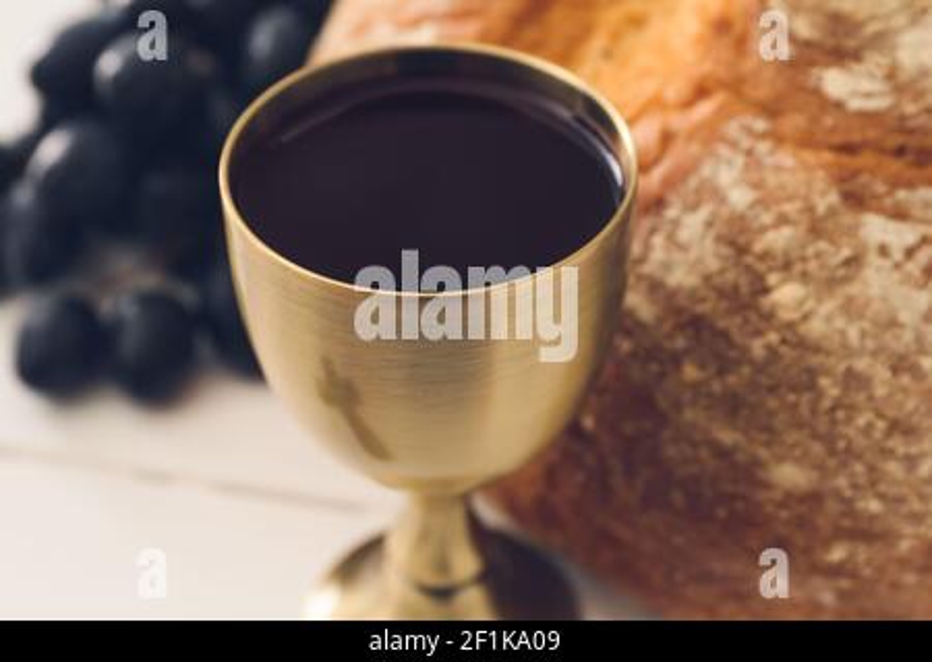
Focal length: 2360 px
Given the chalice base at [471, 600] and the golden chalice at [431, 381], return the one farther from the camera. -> The chalice base is the more distant one.
